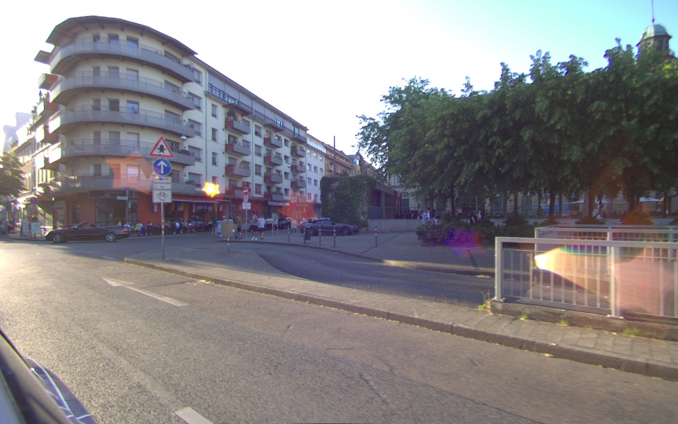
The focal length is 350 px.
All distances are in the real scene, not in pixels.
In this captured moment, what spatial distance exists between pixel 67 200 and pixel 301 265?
1378 inches

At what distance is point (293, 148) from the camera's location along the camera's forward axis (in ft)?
206

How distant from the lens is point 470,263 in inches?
404

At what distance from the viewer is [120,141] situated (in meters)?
31.2

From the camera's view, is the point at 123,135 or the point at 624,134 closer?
the point at 624,134

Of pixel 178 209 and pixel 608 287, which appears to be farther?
pixel 178 209

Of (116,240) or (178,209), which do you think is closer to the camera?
(116,240)

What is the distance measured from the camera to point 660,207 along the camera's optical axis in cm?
5545

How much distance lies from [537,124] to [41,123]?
52.3m

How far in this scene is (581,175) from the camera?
1411cm

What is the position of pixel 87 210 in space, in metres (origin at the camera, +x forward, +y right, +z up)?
(31.21, -21.78, 0.05)

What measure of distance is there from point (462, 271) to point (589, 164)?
26.7 feet

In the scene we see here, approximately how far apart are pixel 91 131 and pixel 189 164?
333 inches

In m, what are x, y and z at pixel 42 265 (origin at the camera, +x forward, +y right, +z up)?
(11.62, -9.60, -1.74)

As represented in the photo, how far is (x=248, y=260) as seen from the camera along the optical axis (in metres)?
11.9

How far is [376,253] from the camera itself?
14203 mm

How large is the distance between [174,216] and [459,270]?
40767 mm

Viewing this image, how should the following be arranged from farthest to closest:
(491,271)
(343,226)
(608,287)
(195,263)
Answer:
(343,226) → (195,263) → (491,271) → (608,287)

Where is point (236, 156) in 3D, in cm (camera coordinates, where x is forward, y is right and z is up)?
(4592, -1266, 691)

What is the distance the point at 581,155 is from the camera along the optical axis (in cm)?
1223

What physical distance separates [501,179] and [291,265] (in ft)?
30.7

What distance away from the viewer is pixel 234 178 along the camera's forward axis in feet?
150

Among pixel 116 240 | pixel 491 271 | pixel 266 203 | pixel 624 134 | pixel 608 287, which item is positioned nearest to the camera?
pixel 608 287
